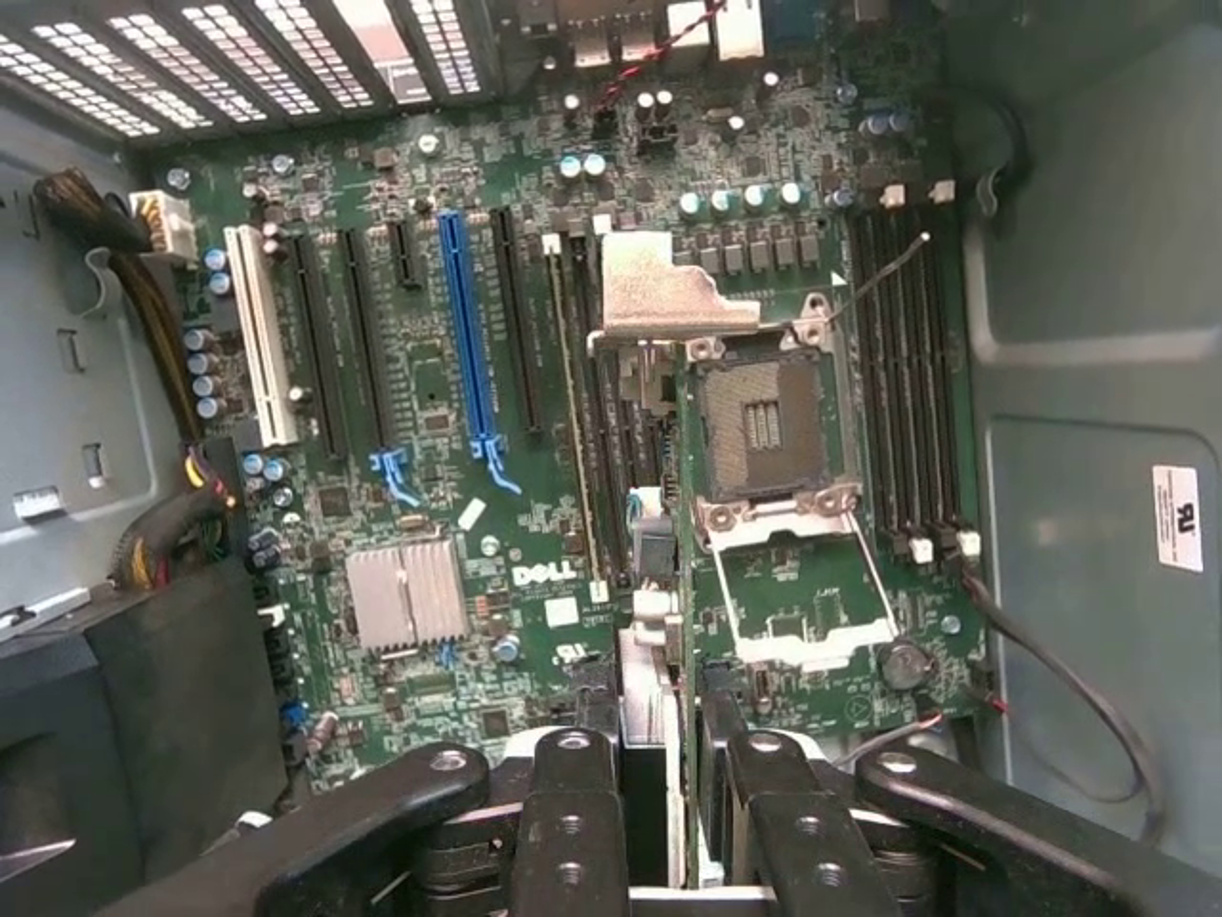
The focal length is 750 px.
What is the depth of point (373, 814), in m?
0.09
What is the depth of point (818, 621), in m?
0.33
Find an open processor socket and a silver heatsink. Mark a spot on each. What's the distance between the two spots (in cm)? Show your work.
Open processor socket: at (766, 428), depth ≈ 31.6 cm
Silver heatsink: at (405, 589), depth ≈ 30.9 cm
Difference in the image plane ≈ 16.4 cm
Depth difference = 31.6 - 30.9 = 0.7 cm
Distance = √(difference in the image plane² + depth difference²) = √(16.4² + 0.7²) = 16.4 cm
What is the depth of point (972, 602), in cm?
33.1
